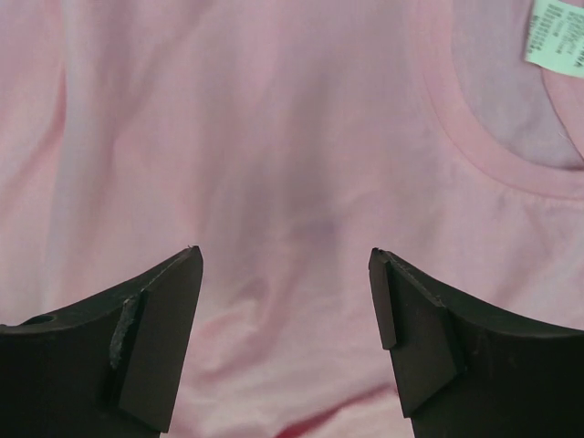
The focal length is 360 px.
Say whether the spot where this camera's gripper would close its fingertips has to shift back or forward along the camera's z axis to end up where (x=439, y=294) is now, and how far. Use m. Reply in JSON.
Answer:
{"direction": "back", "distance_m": 0.052}

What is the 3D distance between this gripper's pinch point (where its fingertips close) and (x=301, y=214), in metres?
0.066

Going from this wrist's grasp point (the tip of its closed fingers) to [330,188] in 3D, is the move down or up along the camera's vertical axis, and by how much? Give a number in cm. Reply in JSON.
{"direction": "up", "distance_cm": 3.6}

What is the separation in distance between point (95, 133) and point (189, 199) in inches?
2.67

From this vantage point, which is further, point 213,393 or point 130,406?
point 213,393

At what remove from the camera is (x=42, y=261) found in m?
0.226

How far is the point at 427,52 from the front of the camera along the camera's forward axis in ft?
0.631

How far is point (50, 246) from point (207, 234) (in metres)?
0.102

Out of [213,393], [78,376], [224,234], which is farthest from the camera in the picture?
[213,393]

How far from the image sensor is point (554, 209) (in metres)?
0.203

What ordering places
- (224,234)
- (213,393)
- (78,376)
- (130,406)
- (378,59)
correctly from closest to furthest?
(78,376) < (130,406) < (378,59) < (224,234) < (213,393)

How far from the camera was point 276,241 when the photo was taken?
0.216 m

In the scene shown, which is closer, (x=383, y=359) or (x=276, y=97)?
(x=276, y=97)

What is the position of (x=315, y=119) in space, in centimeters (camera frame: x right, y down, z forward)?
(1.2, -5.6, 20.2)

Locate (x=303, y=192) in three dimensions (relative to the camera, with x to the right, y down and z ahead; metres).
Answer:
(0.006, -0.015, 0.209)

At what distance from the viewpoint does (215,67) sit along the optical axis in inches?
7.87

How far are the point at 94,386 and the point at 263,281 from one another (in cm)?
15.1

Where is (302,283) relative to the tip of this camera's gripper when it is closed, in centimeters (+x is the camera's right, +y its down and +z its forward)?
(0.8, 2.2, 7.0)

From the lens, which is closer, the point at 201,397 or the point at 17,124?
the point at 17,124

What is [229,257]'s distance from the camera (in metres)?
0.219

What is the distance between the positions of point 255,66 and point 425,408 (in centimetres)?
18.0

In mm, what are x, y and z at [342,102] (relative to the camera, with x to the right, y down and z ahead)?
(27, -65, 199)

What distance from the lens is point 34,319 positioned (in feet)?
0.253

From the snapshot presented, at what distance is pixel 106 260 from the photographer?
22.3 centimetres

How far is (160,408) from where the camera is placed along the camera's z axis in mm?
106

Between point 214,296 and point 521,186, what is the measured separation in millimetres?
193

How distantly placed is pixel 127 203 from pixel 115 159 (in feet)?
0.088
